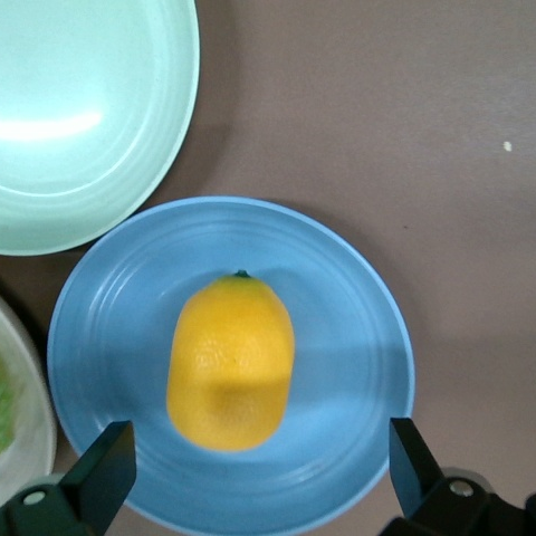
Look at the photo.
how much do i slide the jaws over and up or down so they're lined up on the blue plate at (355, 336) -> right by 4.7 centimeters, up by 1.5 centimeters
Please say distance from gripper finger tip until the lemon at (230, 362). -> 3.4 centimeters
